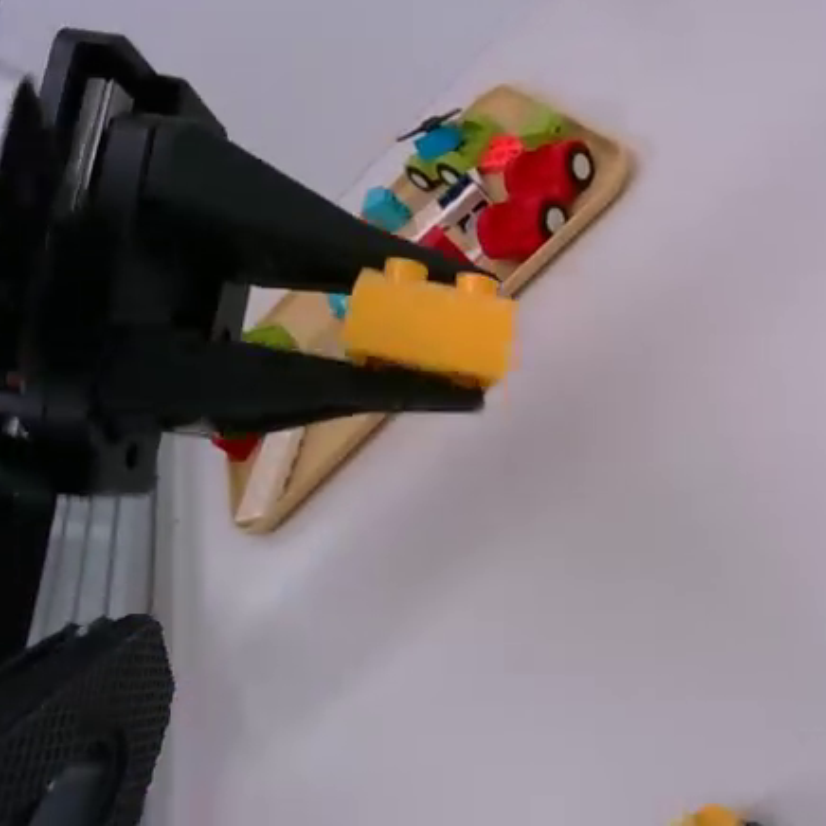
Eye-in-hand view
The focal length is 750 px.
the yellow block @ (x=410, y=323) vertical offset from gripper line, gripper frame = 18 mm up
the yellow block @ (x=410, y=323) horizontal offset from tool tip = 20 mm left
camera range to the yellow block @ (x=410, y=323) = 148 mm
